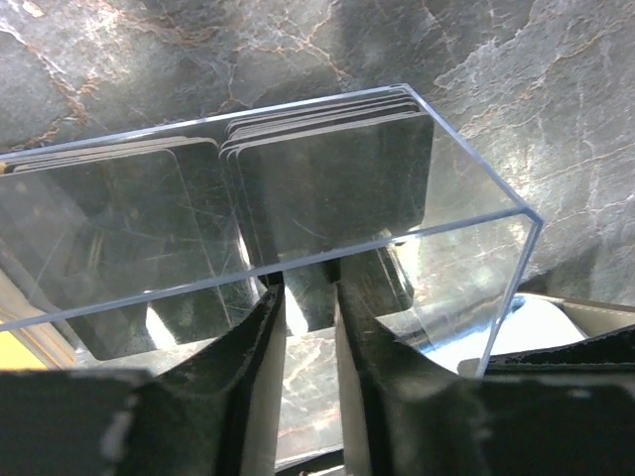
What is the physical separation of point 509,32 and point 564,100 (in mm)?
37

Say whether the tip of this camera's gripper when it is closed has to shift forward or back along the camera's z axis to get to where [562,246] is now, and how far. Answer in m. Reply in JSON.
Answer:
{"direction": "forward", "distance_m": 0.051}

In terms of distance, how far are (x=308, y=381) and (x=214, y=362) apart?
158 millimetres

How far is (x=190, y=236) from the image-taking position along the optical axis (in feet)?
0.402

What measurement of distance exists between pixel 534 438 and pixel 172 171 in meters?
0.107

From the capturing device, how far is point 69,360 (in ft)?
0.545

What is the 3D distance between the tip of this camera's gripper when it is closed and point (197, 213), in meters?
0.049

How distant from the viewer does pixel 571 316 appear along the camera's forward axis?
8.04 inches

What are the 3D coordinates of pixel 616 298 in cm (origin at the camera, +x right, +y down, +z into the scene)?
(17.2, 3.5, 24.6)

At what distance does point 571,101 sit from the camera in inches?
5.71

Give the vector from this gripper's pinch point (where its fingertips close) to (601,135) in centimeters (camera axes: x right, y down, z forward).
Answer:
(10.8, -5.7, 0.9)

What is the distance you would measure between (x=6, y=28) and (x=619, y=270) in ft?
0.890

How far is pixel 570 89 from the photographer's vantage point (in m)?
0.142

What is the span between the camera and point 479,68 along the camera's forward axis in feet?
0.424

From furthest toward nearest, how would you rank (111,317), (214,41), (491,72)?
(111,317) → (491,72) → (214,41)

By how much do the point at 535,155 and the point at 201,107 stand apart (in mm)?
119

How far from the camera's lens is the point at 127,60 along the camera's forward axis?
0.107 m

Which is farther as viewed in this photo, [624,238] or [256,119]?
[624,238]

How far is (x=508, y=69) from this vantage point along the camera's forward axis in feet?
0.432

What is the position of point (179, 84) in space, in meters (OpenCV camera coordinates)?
(-0.037, -0.041, 0.113)

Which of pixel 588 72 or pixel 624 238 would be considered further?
pixel 624 238

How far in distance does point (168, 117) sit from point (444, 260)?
0.413 feet

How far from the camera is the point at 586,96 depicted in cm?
14.5

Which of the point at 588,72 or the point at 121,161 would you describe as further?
the point at 588,72

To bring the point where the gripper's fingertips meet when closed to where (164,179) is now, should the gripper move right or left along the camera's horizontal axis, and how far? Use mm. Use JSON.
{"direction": "left", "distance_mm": 40}

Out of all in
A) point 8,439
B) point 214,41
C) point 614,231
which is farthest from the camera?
point 614,231

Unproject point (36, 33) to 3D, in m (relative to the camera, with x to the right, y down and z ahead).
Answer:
(-0.065, -0.047, 0.098)
